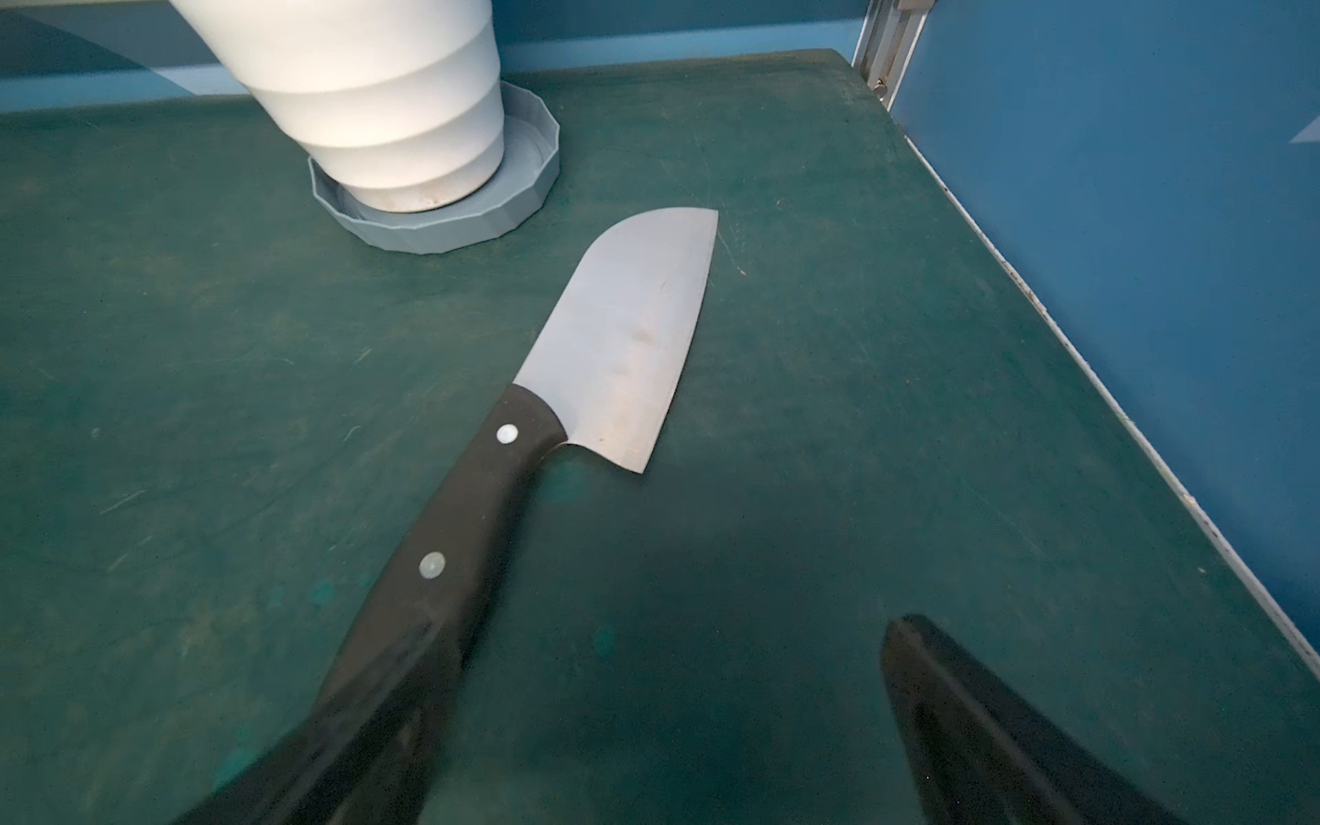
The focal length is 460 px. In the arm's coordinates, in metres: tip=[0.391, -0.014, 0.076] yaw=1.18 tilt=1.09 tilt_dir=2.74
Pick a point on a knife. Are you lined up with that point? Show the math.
Knife: pixel (588, 393)
Going straight down, the gripper lands at: (667, 703)
Offset right in the picture ≈ -0.034 m
Offset up in the picture ≈ 0.107 m
Picture right, in the arm's axes = (cos(yaw), sin(yaw)) = (cos(1.18), sin(1.18)) = (0.381, 0.925)
Picture up, in the arm's axes = (-sin(yaw), cos(yaw)) = (-0.925, 0.381)
Move = offset right * picture right + offset up * picture up = -0.034 * (0.381, 0.925) + 0.107 * (-0.925, 0.381) = (-0.112, 0.009) m
Target = tip + move = (0.391, -0.014) + (-0.112, 0.009) = (0.279, -0.005) m
Distance to move = sqrt((-0.112)^2 + 0.009^2) = 0.112 m
Lined up (within 0.02 m)? 0.112 >= 0.02, so no
